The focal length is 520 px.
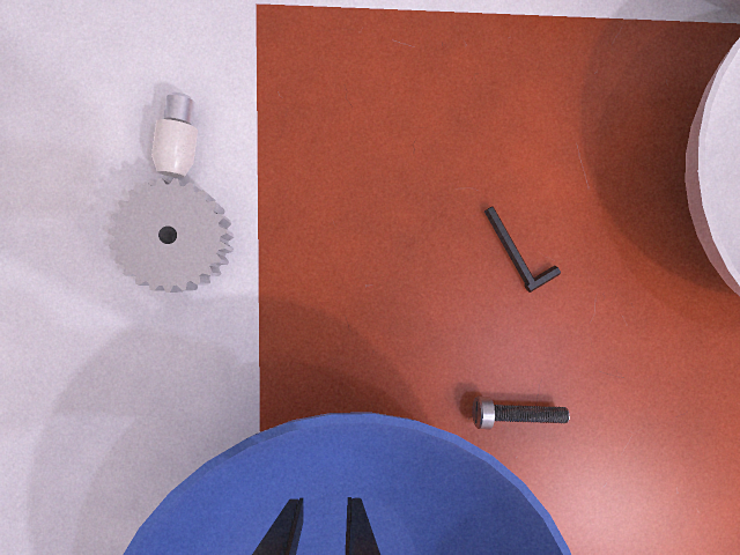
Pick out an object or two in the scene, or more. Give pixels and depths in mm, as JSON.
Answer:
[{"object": "bolt", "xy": [515, 413], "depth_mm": 245}, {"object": "gear", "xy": [155, 230], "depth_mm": 221}, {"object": "hex key", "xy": [517, 257], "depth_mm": 253}, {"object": "plug", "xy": [175, 137], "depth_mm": 226}]

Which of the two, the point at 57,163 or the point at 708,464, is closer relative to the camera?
the point at 57,163

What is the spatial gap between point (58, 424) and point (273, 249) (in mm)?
125

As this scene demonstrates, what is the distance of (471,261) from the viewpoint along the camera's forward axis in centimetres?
25.6

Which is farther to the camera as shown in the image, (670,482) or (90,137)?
(670,482)

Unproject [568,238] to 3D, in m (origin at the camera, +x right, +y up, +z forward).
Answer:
(0.100, 0.020, 0.261)

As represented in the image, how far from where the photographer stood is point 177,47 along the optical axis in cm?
24.4

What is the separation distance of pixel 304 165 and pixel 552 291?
137 millimetres

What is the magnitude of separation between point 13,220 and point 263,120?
12.2 centimetres

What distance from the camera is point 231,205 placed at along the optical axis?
0.24 meters

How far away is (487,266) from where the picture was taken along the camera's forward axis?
0.26 meters

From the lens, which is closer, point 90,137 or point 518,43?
point 90,137

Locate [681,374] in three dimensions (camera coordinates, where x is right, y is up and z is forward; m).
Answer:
(0.160, -0.049, 0.265)

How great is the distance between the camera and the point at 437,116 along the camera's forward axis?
0.838 feet

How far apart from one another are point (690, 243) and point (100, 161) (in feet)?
0.96

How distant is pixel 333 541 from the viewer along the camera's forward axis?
0.794 feet

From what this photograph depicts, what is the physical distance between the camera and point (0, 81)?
236mm

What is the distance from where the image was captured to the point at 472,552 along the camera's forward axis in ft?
0.77
